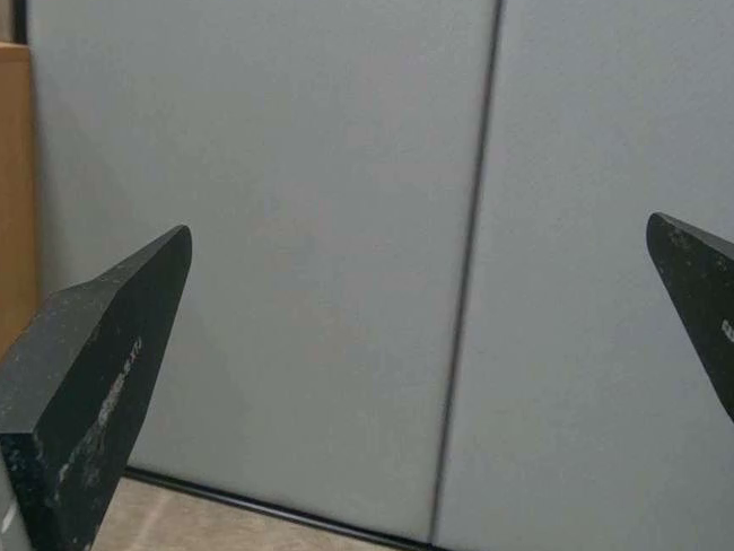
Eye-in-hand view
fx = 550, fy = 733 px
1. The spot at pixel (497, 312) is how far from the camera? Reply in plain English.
The depth is 21.2 inches.
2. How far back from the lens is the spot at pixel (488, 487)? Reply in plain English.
23.5 inches, roughly.
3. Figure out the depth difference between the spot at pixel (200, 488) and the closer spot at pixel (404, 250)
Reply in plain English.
The spot at pixel (200, 488) sits 5.1 inches further back.
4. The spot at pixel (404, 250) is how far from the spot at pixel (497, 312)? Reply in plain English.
Roughly 4.0 inches in a straight line.
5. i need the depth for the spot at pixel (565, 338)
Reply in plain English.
I'd say 21.0 inches.
